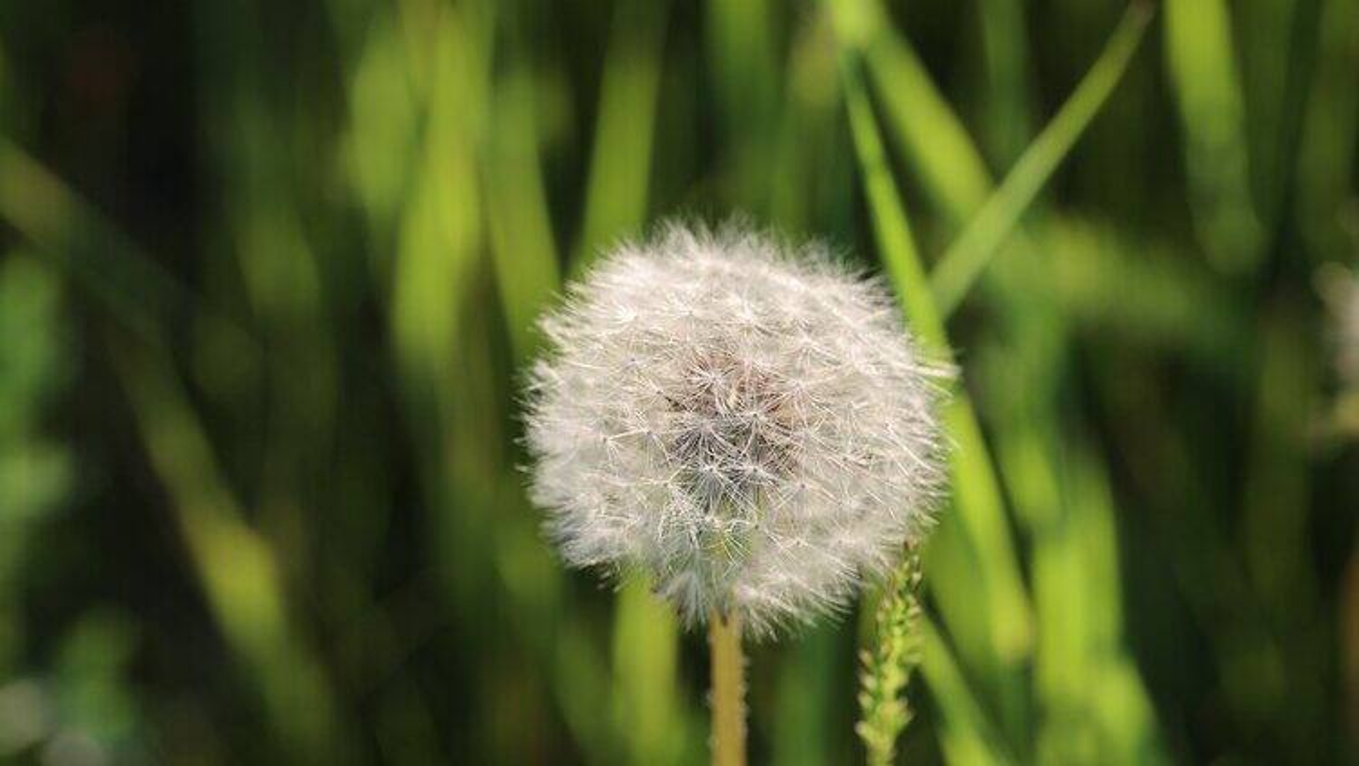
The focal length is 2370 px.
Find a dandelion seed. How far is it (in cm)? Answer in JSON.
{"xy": [732, 427], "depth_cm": 23.6}
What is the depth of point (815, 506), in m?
0.234
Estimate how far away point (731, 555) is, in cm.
22.9
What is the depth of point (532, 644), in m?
0.337
